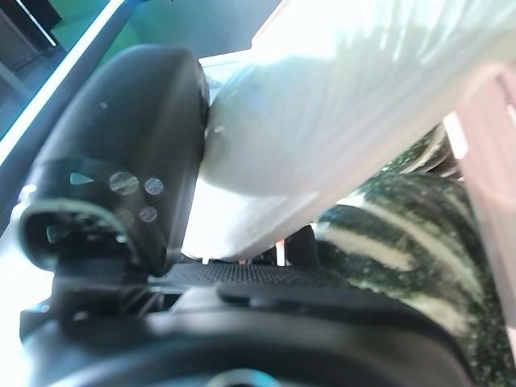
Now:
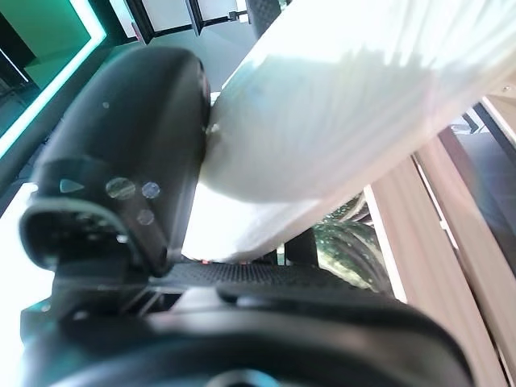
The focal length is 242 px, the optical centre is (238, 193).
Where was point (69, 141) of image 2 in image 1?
on the gripper
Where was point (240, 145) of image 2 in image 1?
moved
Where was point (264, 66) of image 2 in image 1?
moved
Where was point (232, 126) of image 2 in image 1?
moved
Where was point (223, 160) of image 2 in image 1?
moved
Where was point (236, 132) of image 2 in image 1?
moved
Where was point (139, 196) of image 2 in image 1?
on the gripper
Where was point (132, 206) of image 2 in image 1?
on the gripper
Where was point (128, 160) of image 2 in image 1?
on the gripper
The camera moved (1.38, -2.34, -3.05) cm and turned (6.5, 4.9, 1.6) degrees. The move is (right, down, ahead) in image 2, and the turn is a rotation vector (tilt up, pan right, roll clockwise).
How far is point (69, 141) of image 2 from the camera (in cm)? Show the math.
Same point in image 1: it moves with the camera, so can't triangulate
Estimated depth ~ 4.9 cm
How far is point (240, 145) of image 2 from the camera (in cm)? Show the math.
Same point in image 1: it moved, so can't triangulate
Estimated depth ~ 8.5 cm
